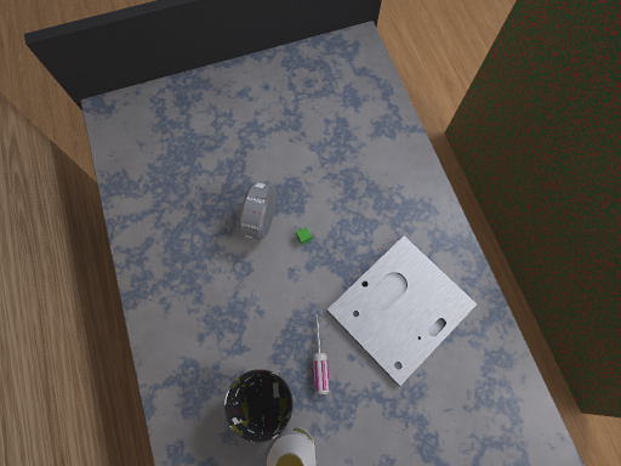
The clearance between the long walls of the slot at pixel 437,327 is 0.6 inches.
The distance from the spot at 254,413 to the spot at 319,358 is 4.7 inches.
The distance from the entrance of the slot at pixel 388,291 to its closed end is 0.3 inches.
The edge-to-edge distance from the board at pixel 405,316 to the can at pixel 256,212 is 5.6 inches.
